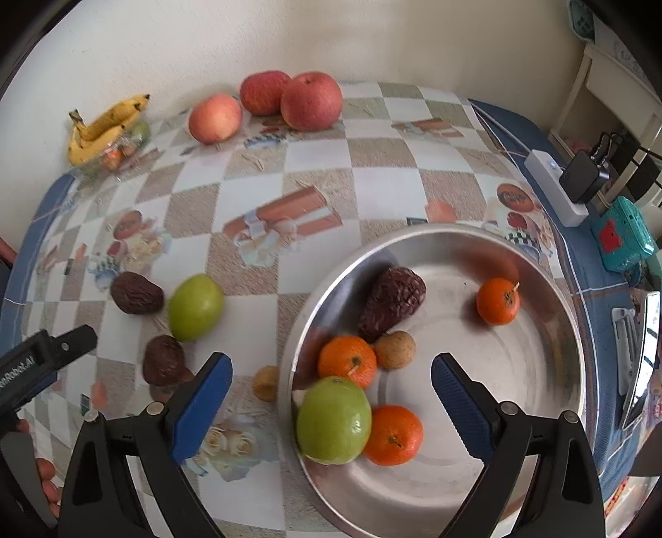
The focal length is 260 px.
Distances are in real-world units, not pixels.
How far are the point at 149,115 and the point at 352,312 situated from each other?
0.52 meters

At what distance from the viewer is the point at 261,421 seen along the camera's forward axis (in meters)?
0.15

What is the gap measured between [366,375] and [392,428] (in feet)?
0.11

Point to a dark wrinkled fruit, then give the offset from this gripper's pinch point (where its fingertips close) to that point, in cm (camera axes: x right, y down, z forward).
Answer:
[392,300], offset (3.8, -2.7, 2.5)

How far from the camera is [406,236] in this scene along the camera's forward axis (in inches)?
6.43

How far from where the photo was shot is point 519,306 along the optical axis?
0.17 m

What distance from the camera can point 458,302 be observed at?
177 mm

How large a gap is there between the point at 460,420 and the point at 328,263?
0.466ft

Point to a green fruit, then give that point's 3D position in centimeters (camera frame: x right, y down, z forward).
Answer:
(195,306), at (-9.0, 1.5, 15.2)

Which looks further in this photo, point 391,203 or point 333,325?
point 391,203

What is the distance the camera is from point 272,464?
0.14 meters

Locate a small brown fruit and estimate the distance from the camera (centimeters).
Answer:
(264, 383), 14.2 centimeters

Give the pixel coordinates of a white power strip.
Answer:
(557, 194)

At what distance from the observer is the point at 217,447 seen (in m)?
0.14

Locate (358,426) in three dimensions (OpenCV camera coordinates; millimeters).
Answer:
(13, 65, 103)

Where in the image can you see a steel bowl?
(550, 413)

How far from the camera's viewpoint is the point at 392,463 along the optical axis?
0.12m

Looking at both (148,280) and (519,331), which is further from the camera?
(148,280)

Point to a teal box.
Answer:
[623,237]

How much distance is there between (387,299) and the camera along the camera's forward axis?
15.6 centimetres

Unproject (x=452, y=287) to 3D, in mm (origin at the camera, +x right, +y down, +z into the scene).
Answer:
(94, 3, 181)

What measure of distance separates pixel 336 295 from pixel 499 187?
214mm

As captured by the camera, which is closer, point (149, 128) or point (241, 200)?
point (241, 200)
